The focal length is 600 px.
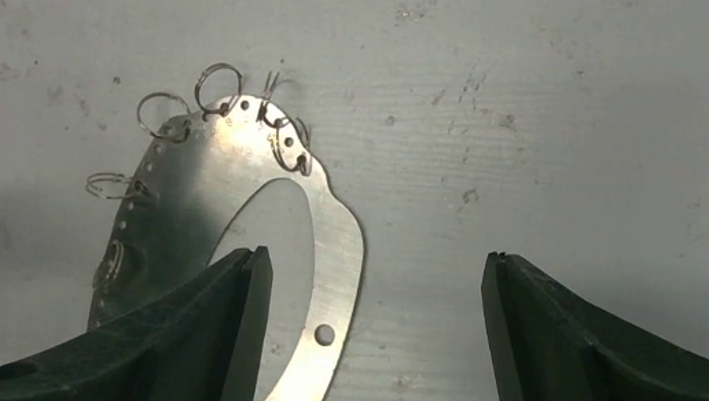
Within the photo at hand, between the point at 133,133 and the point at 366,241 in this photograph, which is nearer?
the point at 366,241

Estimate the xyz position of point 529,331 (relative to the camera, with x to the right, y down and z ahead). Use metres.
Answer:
(0.031, 0.023, 0.105)

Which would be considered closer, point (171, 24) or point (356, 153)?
point (356, 153)

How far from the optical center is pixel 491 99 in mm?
241

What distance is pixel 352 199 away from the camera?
0.832 ft

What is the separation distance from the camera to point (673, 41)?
0.736 feet

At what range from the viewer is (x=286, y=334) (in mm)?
260

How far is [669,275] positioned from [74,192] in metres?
0.26

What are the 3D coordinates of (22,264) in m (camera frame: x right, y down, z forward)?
(-0.157, 0.030, 0.291)

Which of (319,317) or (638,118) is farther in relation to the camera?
(319,317)

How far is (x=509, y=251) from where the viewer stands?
238mm

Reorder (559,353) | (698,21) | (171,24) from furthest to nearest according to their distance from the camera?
(171,24) > (698,21) > (559,353)

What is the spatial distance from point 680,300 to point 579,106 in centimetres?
8.4

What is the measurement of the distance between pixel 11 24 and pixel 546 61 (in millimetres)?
254

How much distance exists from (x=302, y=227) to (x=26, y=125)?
14.7 centimetres

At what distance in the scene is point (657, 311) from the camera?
0.22 metres

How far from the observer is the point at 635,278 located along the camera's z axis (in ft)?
0.74

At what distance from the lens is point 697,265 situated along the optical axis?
22.1 cm

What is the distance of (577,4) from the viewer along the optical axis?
0.23m

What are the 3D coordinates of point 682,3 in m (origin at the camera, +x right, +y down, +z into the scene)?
(0.128, -0.077, 0.224)

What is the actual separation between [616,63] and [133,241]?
0.22 meters

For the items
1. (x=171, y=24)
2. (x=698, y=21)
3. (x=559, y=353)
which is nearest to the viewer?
(x=559, y=353)

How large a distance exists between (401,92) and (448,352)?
0.11 metres
